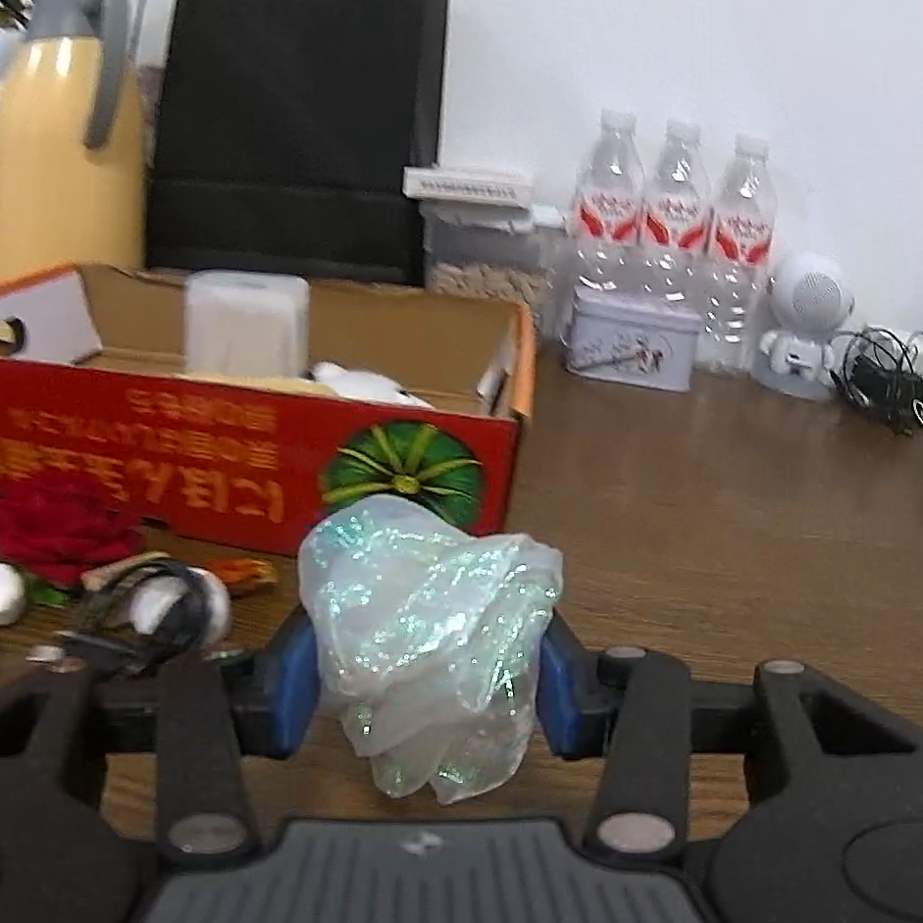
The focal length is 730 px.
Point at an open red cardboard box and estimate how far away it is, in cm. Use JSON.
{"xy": [189, 441], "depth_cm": 26.7}
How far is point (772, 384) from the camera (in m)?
0.616
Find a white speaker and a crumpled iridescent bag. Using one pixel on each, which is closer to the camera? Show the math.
White speaker: pixel (807, 324), depth ≈ 59.4 cm
Crumpled iridescent bag: pixel (430, 623), depth ≈ 11.9 cm
Compare the depths: 11.9 < 59.4
Answer: crumpled iridescent bag
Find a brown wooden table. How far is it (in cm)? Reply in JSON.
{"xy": [768, 554], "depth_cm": 32.3}
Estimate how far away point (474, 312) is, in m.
0.459
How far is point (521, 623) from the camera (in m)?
0.119
